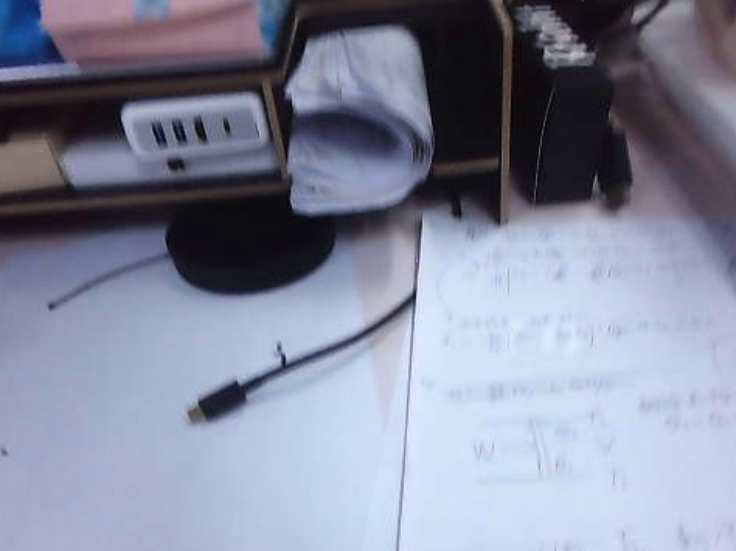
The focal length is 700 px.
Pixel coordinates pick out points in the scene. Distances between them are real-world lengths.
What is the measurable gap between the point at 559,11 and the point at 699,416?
14.89 inches

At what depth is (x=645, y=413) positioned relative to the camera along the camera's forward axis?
29.8cm

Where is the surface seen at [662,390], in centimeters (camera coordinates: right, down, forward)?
(13.1, 5.1, 30.8)

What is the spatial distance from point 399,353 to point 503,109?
147 mm

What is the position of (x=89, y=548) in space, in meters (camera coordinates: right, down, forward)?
(-0.108, 0.106, 0.275)

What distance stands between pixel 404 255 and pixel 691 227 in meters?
0.169

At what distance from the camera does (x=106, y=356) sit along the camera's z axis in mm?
369

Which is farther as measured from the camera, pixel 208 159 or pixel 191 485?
pixel 208 159

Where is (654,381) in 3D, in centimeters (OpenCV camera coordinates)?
(12.9, 4.8, 31.3)

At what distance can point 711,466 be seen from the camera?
0.895 ft

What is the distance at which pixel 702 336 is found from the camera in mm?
334

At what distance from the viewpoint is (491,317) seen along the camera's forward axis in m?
0.361

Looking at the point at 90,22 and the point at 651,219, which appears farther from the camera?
the point at 651,219

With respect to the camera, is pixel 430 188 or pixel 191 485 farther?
pixel 430 188

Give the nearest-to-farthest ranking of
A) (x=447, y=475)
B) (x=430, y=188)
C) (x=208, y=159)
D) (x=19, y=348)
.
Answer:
(x=447, y=475) → (x=19, y=348) → (x=208, y=159) → (x=430, y=188)

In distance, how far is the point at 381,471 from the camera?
29.0 centimetres

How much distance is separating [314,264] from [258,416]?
113 mm

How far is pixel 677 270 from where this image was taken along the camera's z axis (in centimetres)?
37.7

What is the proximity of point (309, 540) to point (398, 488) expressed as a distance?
4.1 cm

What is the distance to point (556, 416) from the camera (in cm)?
30.2

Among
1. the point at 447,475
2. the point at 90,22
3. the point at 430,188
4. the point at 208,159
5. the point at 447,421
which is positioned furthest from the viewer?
the point at 430,188

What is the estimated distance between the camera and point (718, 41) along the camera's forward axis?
42.7cm

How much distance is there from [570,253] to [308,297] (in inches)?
5.95
